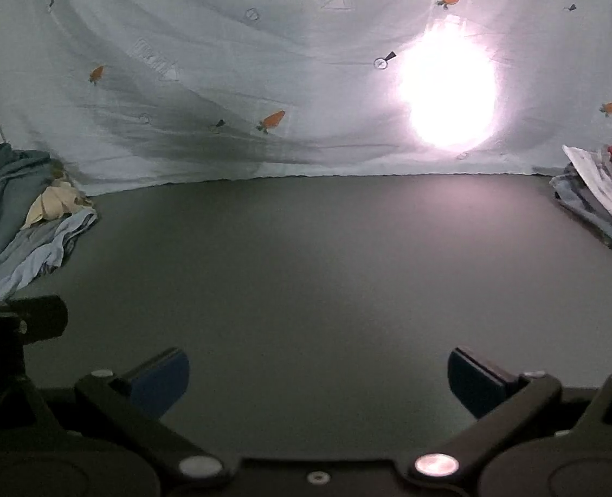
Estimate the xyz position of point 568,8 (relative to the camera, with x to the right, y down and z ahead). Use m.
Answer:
(0.590, -0.550, 0.647)

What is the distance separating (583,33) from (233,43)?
80.6 centimetres

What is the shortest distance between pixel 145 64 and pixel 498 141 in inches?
33.12

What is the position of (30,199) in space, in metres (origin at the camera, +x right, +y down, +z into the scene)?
(-0.565, -0.101, 0.680)

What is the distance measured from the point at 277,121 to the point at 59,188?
1.676ft

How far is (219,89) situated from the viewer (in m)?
0.82

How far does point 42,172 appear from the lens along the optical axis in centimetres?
75.6

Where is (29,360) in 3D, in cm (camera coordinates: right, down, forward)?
(-39.9, 15.9, 46.1)

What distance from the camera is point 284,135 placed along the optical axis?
33.96 inches

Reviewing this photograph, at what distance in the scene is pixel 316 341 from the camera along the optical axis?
0.48 meters

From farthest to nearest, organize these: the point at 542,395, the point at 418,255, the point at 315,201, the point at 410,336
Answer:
the point at 315,201 > the point at 418,255 > the point at 410,336 > the point at 542,395

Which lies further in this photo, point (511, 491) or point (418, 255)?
point (418, 255)

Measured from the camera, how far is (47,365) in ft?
1.49

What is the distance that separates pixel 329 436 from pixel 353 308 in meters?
0.20

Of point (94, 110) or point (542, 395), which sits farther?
point (94, 110)

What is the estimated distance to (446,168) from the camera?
888 millimetres

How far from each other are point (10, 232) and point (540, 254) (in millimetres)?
967

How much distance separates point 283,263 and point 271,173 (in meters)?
0.36

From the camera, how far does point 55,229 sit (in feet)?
2.34

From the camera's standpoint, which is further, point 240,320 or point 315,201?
point 315,201

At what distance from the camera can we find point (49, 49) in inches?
30.59

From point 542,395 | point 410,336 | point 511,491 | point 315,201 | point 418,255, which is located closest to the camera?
point 511,491

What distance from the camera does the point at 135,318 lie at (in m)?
0.53
